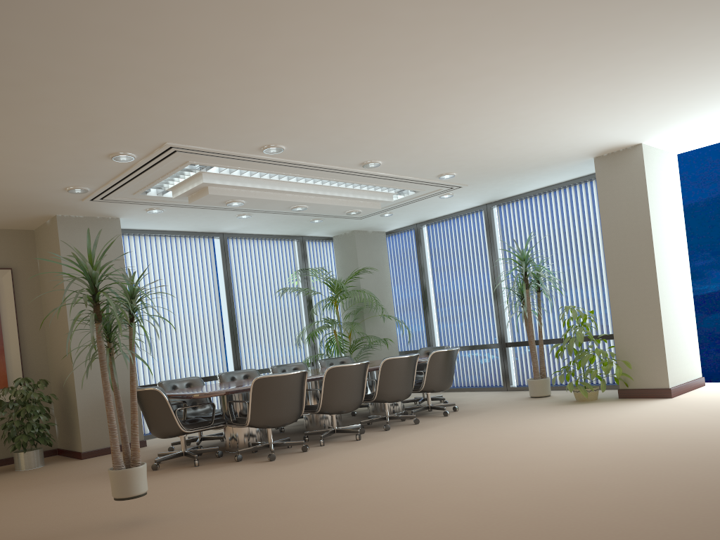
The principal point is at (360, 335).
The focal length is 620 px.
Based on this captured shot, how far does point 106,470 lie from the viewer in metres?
6.64

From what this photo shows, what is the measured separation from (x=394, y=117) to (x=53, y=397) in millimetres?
5335

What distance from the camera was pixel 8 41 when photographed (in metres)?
3.58

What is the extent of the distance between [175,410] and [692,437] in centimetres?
471

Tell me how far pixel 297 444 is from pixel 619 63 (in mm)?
4524

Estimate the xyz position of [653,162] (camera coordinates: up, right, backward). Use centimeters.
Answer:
(212, 357, -754)

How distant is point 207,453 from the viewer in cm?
703

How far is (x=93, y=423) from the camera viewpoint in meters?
7.76

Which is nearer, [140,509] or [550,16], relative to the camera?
[550,16]

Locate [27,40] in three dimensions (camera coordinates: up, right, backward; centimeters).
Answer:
(171, -193, -359)

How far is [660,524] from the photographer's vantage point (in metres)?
3.16

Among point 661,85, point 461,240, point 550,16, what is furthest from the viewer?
point 461,240

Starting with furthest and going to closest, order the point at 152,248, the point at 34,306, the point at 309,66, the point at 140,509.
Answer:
the point at 152,248 > the point at 34,306 > the point at 140,509 > the point at 309,66

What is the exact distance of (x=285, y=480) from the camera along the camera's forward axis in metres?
5.18

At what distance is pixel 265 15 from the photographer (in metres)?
3.61

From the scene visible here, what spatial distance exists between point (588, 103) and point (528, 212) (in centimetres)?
393

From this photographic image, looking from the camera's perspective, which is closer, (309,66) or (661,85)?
(309,66)

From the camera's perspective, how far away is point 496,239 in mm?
9996

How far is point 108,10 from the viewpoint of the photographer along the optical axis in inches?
133

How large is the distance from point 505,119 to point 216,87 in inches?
111

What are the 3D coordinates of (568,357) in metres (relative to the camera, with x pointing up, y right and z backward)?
(-0.33, 3.14, -9.34)

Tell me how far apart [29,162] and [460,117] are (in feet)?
13.0
